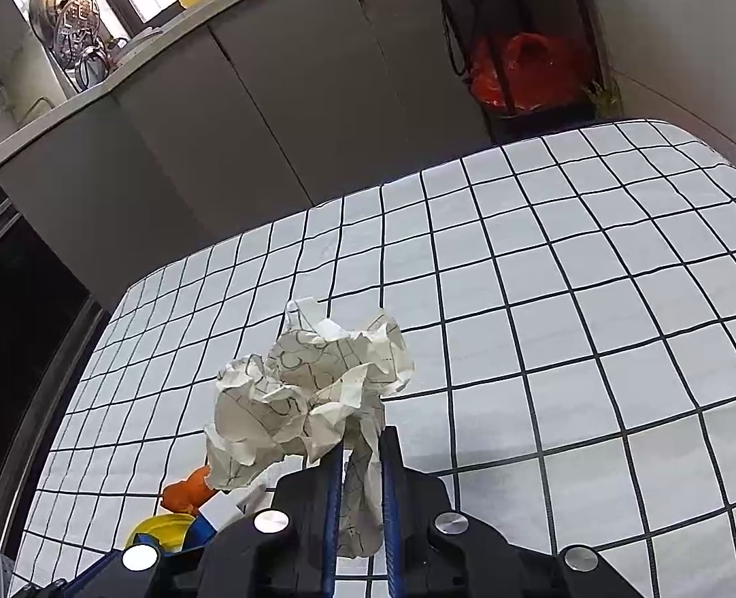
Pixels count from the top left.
Work out which of pixel (455, 72) and pixel (18, 307) is closer to the camera.
Answer: pixel (18, 307)
how far pixel (179, 125) from pixel (455, 72)
Answer: 746 millimetres
Tell me the distance from the camera to pixel (191, 571).
Answer: 61 millimetres
